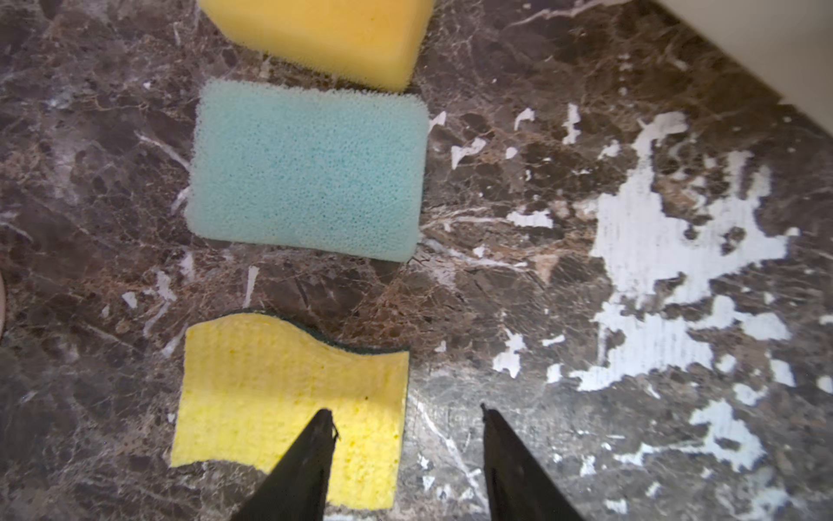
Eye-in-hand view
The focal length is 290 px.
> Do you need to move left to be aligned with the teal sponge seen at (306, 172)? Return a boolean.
true
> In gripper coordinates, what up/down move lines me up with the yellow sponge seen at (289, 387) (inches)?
It's 1.0 inches down.
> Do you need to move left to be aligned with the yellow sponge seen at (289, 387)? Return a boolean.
true
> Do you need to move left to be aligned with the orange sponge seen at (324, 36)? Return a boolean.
true
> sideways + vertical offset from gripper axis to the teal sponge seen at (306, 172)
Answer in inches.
The gripper should go 1.8 inches left and 2.4 inches up.
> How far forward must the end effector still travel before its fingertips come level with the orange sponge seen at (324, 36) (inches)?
Estimated 4.0 inches.
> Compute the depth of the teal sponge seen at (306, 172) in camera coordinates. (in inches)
I'd say 5.4 inches.
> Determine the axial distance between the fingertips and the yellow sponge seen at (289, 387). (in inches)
1.4 inches from the fingertips.
